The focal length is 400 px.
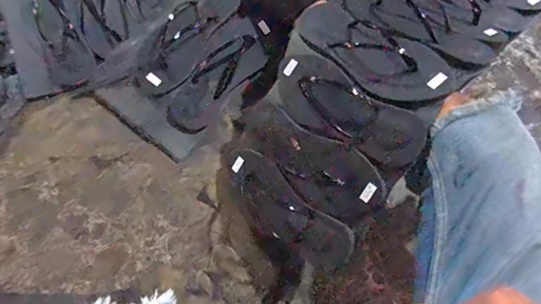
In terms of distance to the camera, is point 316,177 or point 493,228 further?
point 316,177

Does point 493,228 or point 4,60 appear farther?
point 4,60

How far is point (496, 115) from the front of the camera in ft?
1.564

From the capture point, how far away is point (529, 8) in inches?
26.46

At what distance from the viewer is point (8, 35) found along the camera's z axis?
28.06 inches

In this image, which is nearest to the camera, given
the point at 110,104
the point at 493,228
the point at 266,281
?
the point at 493,228

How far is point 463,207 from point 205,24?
50.3cm

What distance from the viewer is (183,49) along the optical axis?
69.5cm

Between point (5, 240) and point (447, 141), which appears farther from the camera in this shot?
point (5, 240)

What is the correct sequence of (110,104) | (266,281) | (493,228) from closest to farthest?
(493,228), (266,281), (110,104)

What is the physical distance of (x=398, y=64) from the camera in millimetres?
524

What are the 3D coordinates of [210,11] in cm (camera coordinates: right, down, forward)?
(-10.5, -24.8, 70.9)

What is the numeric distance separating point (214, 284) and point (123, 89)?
36.0 centimetres

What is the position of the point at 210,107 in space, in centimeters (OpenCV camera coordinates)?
(-10.4, -7.7, 69.6)

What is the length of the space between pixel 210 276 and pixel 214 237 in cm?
6.1

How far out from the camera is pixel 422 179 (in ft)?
1.598

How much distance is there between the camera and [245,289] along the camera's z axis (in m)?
0.624

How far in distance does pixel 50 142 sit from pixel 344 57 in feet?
1.655

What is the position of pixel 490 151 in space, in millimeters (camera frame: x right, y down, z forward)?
(254, -1, 465)

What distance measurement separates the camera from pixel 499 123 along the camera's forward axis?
0.474 meters

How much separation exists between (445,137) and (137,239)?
481 millimetres

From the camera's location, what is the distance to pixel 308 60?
22.88 inches

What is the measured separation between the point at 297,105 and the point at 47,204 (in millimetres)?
437
